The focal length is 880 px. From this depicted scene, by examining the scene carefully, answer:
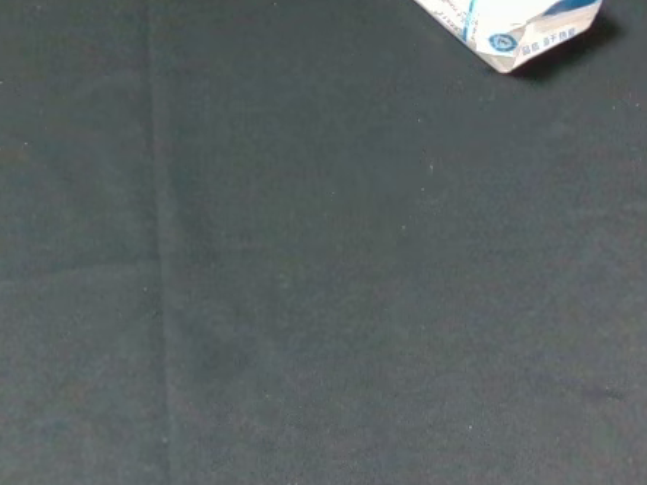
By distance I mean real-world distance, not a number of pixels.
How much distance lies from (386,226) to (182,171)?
103mm

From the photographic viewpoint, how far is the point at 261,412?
36.6cm

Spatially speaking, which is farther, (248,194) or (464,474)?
(248,194)

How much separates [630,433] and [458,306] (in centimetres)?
8.5

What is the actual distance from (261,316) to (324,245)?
0.046 m

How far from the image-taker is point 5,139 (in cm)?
43.5

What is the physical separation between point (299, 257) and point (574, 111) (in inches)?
6.45

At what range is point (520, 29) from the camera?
1.447 ft

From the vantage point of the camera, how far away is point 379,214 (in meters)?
0.419

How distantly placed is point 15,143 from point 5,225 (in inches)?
1.89

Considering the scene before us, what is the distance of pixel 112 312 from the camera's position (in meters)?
0.387

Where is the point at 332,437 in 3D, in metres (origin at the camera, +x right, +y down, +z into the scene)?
(0.004, 0.079, 0.362)

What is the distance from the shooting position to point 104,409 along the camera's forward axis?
0.364 m

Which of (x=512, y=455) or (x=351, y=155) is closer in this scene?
(x=512, y=455)

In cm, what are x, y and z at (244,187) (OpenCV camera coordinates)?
(-3.8, -2.7, 42.5)

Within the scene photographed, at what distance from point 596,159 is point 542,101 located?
42mm

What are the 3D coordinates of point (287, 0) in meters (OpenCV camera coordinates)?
(-0.020, -0.134, 0.491)

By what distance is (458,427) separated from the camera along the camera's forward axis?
36.7cm

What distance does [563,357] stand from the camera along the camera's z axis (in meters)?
0.385

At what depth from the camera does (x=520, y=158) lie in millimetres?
440

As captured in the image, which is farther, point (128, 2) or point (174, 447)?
point (128, 2)
